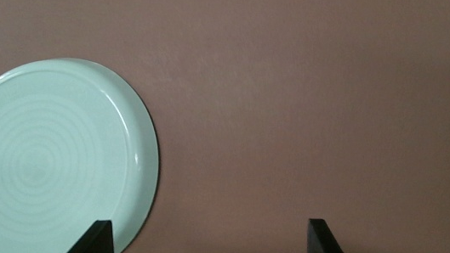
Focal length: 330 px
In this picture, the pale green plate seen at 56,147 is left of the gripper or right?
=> left
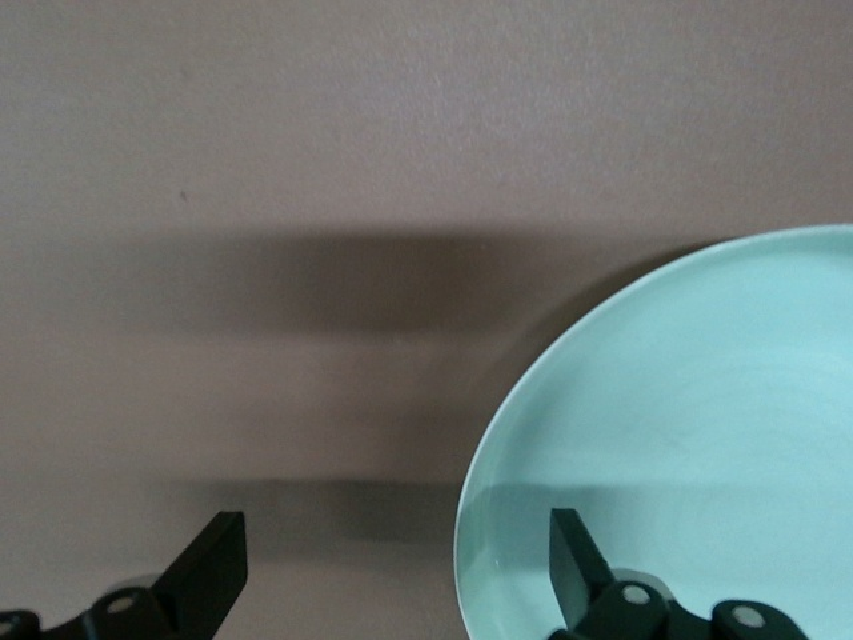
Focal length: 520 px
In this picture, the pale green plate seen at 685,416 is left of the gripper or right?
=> right
